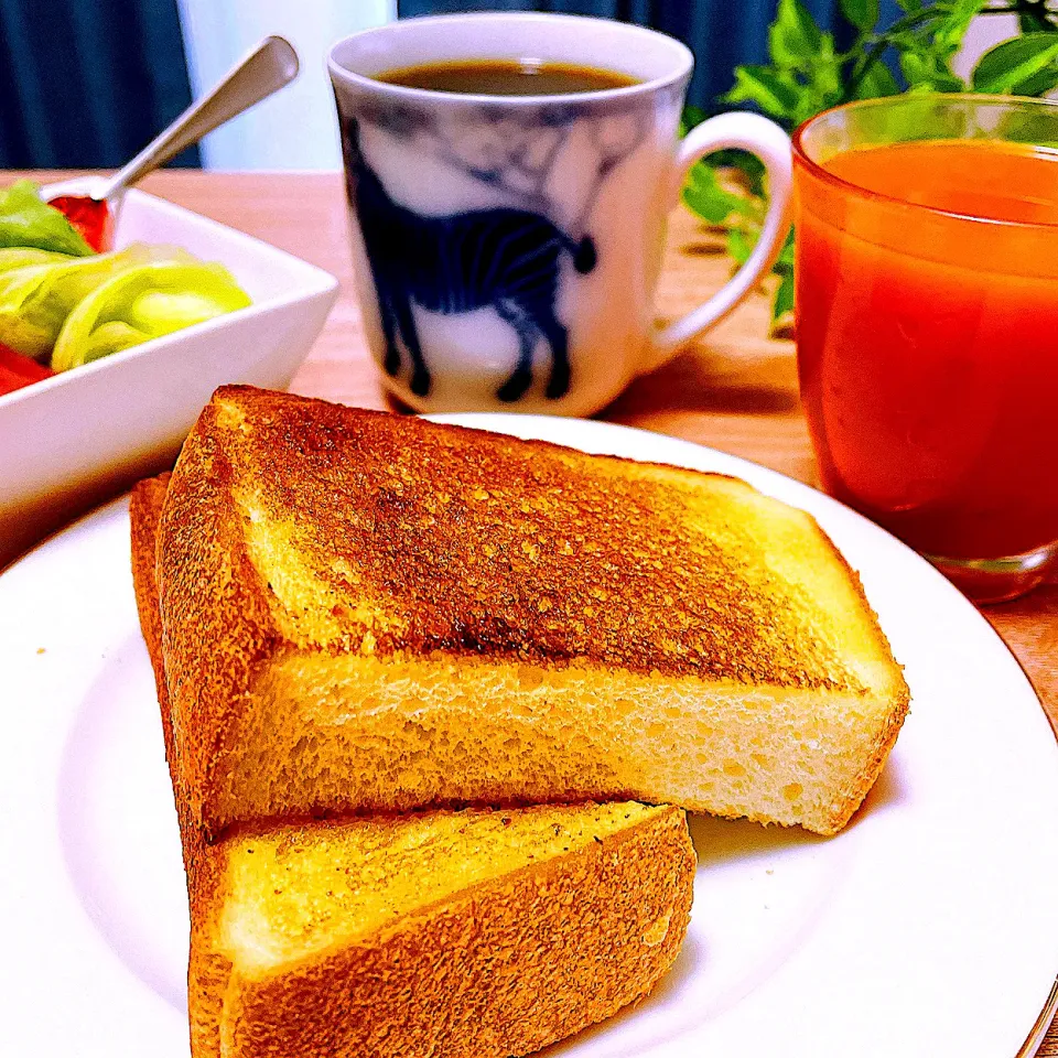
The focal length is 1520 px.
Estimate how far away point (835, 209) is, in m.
0.31
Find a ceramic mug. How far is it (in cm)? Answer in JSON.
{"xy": [527, 209], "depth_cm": 32.8}
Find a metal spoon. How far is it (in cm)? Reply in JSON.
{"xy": [211, 111], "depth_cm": 39.3}
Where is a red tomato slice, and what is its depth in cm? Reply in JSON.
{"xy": [87, 218], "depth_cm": 37.9}
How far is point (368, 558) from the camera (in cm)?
26.9
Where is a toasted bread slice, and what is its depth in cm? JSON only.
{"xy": [500, 629], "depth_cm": 25.8}
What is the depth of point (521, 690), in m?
0.26
